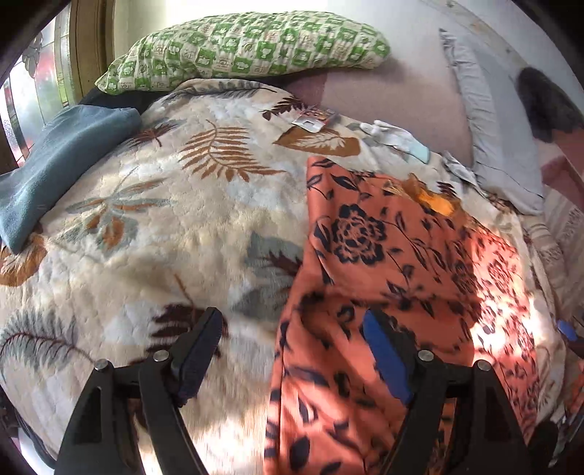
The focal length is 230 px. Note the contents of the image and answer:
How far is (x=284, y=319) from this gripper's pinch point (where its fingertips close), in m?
0.038

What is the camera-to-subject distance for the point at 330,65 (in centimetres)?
35.7

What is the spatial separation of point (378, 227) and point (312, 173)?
0.100 m

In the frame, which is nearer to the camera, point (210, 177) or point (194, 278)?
point (194, 278)

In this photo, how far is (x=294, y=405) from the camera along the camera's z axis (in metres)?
0.134

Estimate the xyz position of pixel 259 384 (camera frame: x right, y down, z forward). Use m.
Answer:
(-0.024, 0.102, 0.149)

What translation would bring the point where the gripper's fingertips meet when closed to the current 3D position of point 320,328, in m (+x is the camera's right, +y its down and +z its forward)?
(0.024, 0.026, 0.039)

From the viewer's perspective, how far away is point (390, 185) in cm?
30.9

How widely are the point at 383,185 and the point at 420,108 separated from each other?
32.8 centimetres

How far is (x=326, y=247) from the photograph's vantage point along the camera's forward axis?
0.214 meters

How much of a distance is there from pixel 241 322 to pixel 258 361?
0.111 ft

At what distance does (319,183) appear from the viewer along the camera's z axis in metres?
0.243

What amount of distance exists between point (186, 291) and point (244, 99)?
1.378 feet

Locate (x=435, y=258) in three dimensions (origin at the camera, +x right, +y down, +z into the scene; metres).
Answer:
(0.177, 0.008, 0.235)

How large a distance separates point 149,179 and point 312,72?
43.1 centimetres

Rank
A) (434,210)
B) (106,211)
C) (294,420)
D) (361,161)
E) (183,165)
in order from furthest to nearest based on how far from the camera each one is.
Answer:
(361,161) → (434,210) → (183,165) → (106,211) → (294,420)

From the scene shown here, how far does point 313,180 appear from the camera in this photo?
247 millimetres

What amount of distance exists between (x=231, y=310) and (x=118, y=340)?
107 millimetres

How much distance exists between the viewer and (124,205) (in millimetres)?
212

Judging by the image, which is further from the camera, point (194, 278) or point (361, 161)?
point (361, 161)

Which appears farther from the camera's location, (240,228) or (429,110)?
(429,110)

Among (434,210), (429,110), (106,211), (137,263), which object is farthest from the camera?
(429,110)

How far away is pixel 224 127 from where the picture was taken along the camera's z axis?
0.334m

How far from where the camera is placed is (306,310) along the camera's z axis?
17.4 cm

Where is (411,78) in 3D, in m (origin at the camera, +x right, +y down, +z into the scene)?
(0.310, -0.445, 0.382)

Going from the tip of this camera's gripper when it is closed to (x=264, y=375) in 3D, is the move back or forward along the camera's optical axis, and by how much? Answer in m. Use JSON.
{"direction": "forward", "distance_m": 0.023}

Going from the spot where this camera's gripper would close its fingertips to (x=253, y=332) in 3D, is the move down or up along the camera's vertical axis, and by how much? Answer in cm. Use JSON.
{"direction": "down", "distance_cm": 3.0}
